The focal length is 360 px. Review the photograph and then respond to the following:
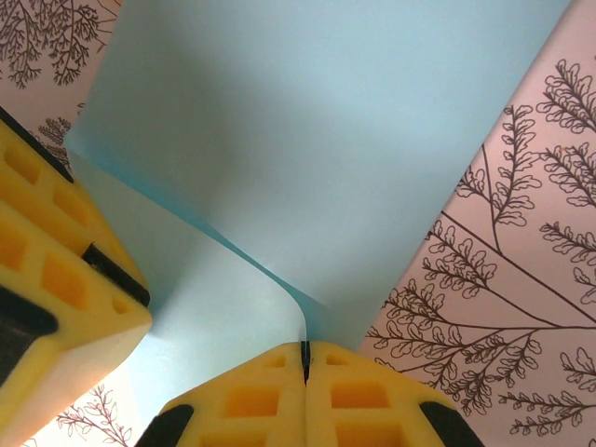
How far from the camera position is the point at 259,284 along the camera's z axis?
9.5cm

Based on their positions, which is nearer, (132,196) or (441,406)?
(441,406)

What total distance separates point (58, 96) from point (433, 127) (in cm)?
10.4

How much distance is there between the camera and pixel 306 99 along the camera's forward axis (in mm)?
89

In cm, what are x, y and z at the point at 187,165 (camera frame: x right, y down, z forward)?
(-3.0, -1.6, 9.7)

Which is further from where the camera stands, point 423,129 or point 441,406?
point 423,129

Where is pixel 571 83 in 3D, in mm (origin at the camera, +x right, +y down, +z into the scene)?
(58, -30, 77)

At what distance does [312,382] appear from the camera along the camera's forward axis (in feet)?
0.230

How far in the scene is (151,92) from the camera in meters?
0.098

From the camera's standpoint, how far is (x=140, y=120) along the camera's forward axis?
0.326ft

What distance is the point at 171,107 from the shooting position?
0.097m

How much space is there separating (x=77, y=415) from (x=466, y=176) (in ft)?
0.437

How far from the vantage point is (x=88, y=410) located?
0.369 feet

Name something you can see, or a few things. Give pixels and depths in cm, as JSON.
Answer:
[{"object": "curved paper", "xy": [325, 120], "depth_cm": 8.9}]

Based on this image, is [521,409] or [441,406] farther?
[521,409]

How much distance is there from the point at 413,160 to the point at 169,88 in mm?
66

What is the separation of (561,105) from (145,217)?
0.104m

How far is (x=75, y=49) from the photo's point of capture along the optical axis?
0.102 metres
